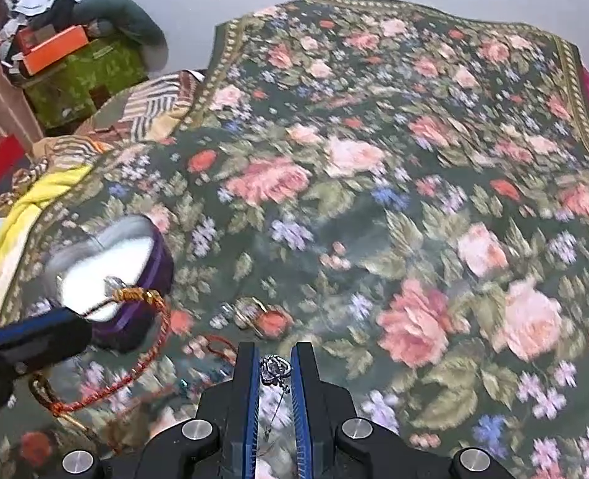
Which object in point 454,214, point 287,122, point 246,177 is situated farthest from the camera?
point 287,122

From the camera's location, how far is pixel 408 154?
12.49 inches

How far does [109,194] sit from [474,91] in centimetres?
53.8

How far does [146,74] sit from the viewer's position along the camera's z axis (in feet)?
5.360

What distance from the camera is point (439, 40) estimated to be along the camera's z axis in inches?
22.96

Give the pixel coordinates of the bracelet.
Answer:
(132, 379)

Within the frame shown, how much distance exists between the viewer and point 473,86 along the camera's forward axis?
0.531m

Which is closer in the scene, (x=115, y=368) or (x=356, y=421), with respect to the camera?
(x=356, y=421)

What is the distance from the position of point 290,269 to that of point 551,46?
0.714m

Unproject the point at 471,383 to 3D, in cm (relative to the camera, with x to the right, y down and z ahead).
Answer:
(8.9, 6.9, 16.5)

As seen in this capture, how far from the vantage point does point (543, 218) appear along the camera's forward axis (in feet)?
0.741

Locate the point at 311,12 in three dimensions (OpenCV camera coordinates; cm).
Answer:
(4.1, -44.6, 65.7)

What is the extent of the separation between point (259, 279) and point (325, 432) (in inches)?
6.73

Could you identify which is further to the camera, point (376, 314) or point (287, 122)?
point (287, 122)

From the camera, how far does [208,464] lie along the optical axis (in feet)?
0.221

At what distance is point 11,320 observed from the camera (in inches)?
11.09

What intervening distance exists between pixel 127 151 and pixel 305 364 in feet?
1.214

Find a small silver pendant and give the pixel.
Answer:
[273, 371]

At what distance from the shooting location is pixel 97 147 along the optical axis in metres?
0.858
